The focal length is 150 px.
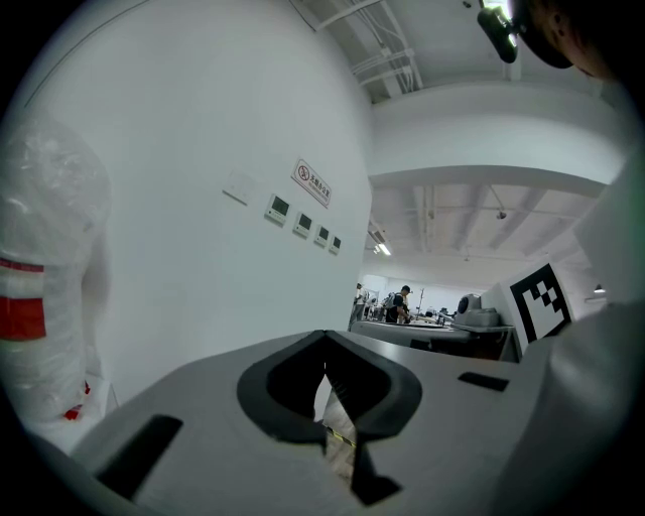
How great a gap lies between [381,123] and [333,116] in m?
1.042

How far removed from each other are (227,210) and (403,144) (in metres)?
1.550

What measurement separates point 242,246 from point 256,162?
28.6 centimetres

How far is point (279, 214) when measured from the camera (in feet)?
1.771

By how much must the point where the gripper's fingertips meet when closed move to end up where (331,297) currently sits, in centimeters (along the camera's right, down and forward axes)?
(4.4, 18.0, 74.5)

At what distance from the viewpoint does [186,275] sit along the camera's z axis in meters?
0.320

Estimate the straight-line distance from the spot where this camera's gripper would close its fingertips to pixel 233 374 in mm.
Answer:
75

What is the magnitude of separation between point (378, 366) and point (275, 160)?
632mm

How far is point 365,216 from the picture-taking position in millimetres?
1154

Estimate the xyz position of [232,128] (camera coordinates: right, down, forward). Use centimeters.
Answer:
(-28.2, -40.6, 35.2)

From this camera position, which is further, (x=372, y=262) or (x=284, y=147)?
(x=372, y=262)

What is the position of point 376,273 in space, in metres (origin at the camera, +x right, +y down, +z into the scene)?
(1.980, 0.597, 5.351)

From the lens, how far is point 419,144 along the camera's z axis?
3.401 feet

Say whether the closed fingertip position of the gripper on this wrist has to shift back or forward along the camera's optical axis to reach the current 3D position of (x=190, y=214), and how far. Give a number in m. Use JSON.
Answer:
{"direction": "forward", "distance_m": 0.206}

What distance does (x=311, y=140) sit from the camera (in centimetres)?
63.0

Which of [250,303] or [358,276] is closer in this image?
[250,303]

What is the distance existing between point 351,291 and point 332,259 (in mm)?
354

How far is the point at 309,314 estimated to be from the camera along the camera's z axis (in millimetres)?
719

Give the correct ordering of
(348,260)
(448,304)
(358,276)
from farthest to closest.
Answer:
1. (448,304)
2. (358,276)
3. (348,260)

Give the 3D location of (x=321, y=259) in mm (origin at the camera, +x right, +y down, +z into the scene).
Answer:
(0, 11, 760)

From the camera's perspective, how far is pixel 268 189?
0.493 metres

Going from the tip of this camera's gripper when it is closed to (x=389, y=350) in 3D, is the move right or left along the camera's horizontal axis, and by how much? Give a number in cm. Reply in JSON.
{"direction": "right", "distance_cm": 3.0}

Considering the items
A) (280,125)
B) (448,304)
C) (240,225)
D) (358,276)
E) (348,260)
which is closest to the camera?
(240,225)

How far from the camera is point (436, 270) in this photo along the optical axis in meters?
4.881

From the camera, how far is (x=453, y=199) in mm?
2603

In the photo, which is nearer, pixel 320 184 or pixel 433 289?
pixel 320 184

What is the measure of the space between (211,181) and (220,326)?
1.388 ft
